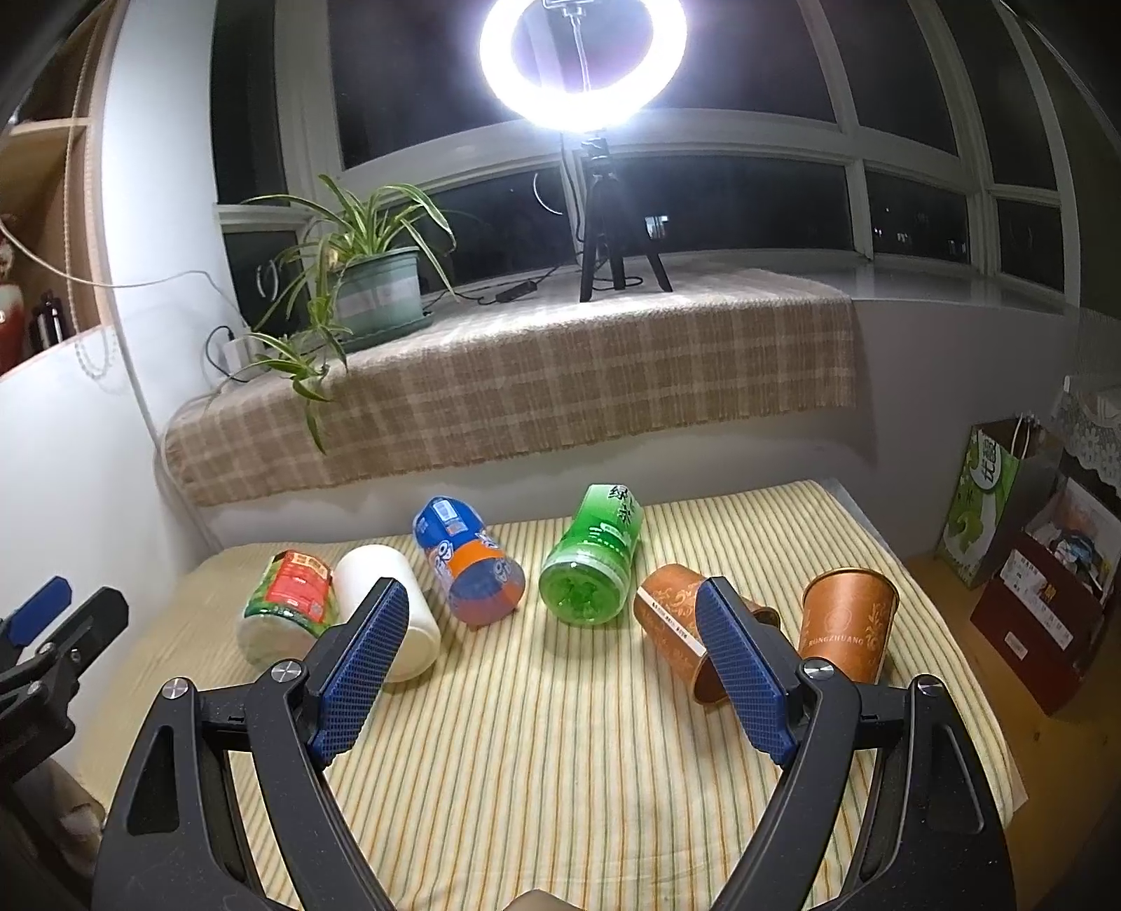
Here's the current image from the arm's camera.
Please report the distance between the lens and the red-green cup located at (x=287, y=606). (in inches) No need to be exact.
10 in.
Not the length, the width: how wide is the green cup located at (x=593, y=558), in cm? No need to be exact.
6 cm.
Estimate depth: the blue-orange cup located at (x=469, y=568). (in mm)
300 mm.
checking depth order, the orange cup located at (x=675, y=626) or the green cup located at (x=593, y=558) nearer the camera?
The orange cup.
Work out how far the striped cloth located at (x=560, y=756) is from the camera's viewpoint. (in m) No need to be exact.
0.22 m.
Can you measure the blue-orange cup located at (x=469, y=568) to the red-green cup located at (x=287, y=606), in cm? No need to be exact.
14 cm.
